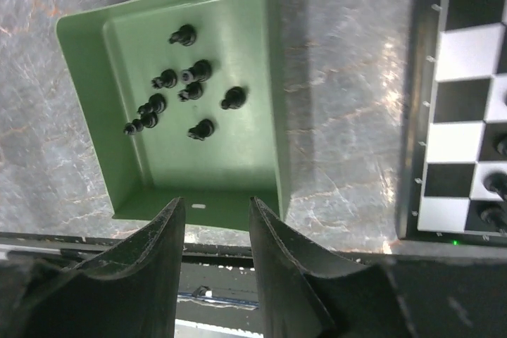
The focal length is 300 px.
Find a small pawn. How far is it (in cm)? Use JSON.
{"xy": [183, 36], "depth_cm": 26.7}
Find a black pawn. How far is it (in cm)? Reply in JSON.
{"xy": [235, 98], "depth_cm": 27.7}
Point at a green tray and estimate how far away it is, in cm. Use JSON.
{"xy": [160, 165], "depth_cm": 35.5}
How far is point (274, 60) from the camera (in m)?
0.230
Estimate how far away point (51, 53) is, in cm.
34.3
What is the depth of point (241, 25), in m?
0.258
